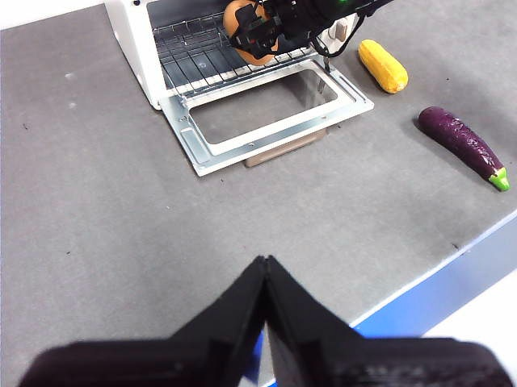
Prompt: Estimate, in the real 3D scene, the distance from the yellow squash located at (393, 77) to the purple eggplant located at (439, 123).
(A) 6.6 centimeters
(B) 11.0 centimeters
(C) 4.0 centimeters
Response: B

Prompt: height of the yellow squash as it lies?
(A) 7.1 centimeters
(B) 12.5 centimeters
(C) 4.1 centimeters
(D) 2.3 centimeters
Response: C

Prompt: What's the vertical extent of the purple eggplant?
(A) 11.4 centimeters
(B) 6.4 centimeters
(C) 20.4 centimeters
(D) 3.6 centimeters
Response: D

